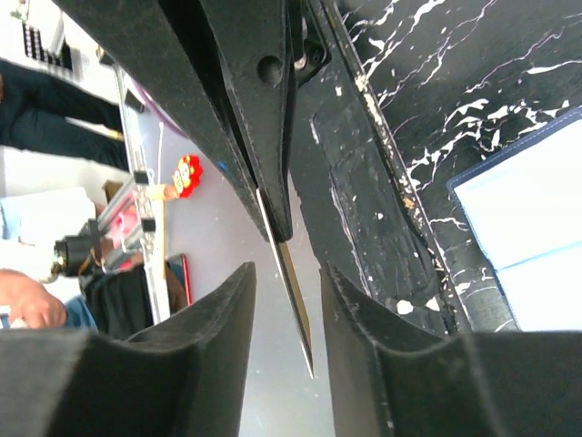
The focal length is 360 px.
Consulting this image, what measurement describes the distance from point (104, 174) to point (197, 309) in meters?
2.57

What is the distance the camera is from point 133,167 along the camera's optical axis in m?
0.81

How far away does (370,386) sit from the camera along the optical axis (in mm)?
63

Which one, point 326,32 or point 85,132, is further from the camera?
point 85,132

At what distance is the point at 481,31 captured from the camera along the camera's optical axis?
0.950 ft

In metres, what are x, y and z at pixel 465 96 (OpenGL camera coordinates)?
(0.147, 0.106, -0.298)

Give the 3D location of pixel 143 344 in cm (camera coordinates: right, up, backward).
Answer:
(-2.8, -2.3, -6.7)

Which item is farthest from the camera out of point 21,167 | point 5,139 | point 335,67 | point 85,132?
point 21,167

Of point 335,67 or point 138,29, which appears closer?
point 138,29

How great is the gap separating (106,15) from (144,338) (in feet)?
0.25

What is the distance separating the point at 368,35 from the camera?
36.7 cm

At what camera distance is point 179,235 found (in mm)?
651

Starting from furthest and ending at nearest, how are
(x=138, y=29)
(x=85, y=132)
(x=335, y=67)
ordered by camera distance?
(x=85, y=132), (x=335, y=67), (x=138, y=29)

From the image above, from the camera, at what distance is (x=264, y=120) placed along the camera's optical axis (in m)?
0.12

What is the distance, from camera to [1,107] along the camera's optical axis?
1370 mm

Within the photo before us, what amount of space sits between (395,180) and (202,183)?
35.3 centimetres

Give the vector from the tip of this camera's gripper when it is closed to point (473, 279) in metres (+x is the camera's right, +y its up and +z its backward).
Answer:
(0.152, -0.027, -0.144)

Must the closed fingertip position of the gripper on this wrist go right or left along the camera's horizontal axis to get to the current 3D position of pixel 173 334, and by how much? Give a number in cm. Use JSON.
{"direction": "left", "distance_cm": 2.3}

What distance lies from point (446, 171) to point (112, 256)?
0.79 metres

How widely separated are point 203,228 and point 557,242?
48.0 cm

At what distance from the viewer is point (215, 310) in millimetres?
92

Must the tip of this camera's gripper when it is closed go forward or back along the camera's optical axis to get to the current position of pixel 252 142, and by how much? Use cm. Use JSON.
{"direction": "back", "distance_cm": 2.4}

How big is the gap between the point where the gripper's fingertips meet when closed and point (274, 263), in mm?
320

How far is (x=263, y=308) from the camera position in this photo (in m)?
0.48

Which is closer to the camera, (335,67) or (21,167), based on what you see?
(335,67)

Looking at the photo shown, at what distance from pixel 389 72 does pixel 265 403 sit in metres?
0.43

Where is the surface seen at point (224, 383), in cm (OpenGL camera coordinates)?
(-1.6, -3.9, -8.6)
